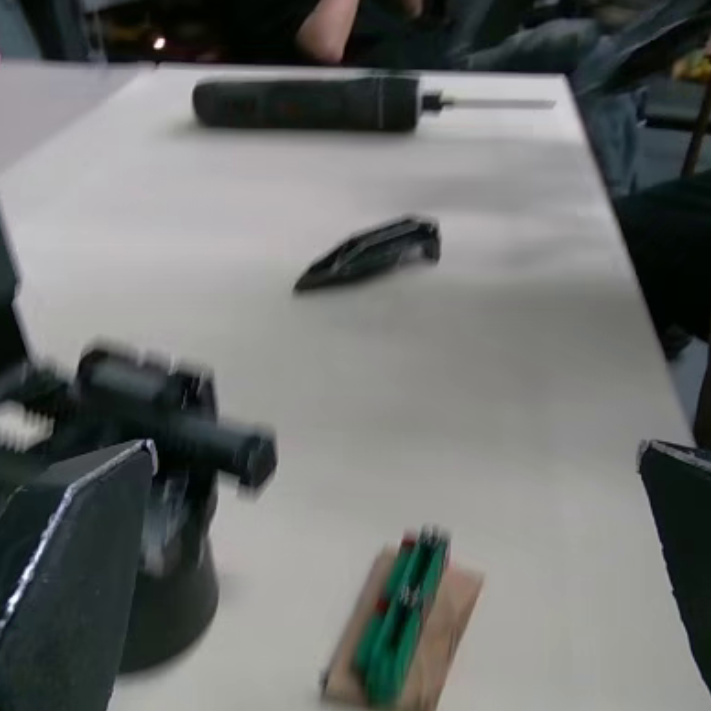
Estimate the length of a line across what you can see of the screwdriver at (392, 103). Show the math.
Real size ~ 30.9 cm
Edge pixels: (193, 103), (554, 103)
Apparent size = 554 - 193 = 361 px
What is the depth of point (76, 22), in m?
1.100
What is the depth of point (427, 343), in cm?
31.8
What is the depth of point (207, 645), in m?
0.198
